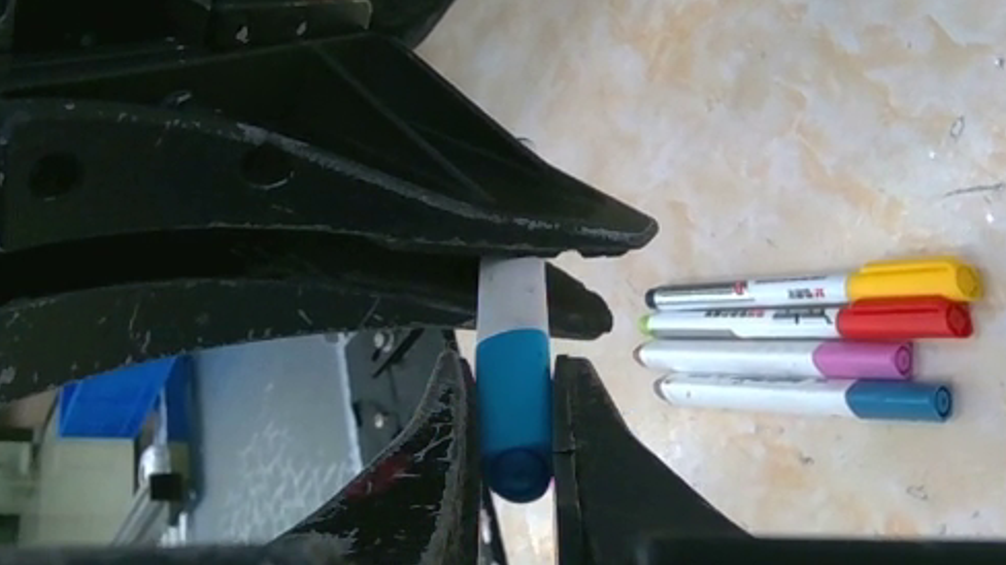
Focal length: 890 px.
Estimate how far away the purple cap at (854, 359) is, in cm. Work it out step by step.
True span ≈ 3.2 cm
Opposite edges: (813, 359), (912, 359)
Span in pixels = 912 - 813 = 99 px
Distance from the camera = focal length * true span / span in pixels = 890 * 3.2 / 99 = 28.8 cm
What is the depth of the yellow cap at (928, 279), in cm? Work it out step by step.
True span ≈ 3.9 cm
Opposite edges: (852, 279), (980, 279)
Span in pixels = 980 - 852 = 128 px
Distance from the camera = focal length * true span / span in pixels = 890 * 3.9 / 128 = 27.1 cm
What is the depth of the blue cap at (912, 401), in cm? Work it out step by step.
True span ≈ 3.1 cm
Opposite edges: (845, 398), (950, 404)
Span in pixels = sqrt((950 - 845)^2 + (404 - 398)^2) = 105 px
Distance from the camera = focal length * true span / span in pixels = 890 * 3.1 / 105 = 26.3 cm
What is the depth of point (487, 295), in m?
0.162
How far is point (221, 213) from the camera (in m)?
0.146
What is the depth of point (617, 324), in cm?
40.0
